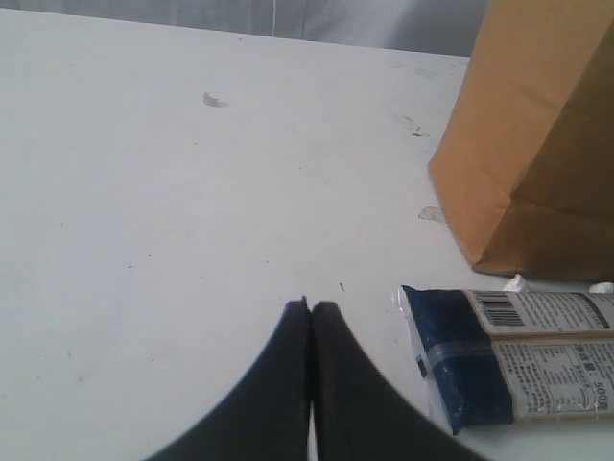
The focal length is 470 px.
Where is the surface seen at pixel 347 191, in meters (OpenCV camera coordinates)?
(0.037, -0.016, 0.423)

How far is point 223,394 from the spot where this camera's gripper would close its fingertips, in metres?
0.163

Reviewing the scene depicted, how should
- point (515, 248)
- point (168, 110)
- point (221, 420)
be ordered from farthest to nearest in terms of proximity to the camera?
point (168, 110)
point (515, 248)
point (221, 420)

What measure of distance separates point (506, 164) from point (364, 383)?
0.928ft

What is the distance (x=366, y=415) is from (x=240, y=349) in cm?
22.4

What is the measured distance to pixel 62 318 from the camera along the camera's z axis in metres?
0.281

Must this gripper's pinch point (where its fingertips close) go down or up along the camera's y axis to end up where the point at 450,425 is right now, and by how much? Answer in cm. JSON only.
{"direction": "down", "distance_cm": 8.5}

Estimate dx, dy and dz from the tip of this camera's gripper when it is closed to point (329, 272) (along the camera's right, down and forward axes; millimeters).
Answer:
(15, 14, 223)

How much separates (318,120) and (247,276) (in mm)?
245

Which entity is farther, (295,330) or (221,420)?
(295,330)

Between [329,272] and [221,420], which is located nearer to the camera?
[221,420]

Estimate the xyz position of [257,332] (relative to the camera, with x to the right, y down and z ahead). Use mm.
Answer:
(-30, 76, 293)

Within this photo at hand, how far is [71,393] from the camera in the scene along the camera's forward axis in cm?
24.8

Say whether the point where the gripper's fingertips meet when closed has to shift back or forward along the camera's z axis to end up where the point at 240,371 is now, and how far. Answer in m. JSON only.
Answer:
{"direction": "forward", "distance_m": 0.152}

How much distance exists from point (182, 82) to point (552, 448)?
48.3 cm

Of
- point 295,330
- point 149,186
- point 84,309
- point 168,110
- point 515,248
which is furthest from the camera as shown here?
point 168,110

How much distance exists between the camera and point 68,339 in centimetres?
27.1

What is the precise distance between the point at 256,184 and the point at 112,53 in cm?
30.4

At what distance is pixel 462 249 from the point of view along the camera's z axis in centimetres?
37.5

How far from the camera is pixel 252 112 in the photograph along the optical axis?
0.512m

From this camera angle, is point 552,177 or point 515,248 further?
point 515,248

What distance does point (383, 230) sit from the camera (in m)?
0.387

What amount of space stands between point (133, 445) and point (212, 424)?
0.199 m

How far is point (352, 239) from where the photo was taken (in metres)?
0.374

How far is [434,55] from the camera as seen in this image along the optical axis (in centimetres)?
73.5

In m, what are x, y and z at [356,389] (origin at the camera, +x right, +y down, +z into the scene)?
(0.008, 0.029, 0.077)

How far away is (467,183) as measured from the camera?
1.226ft
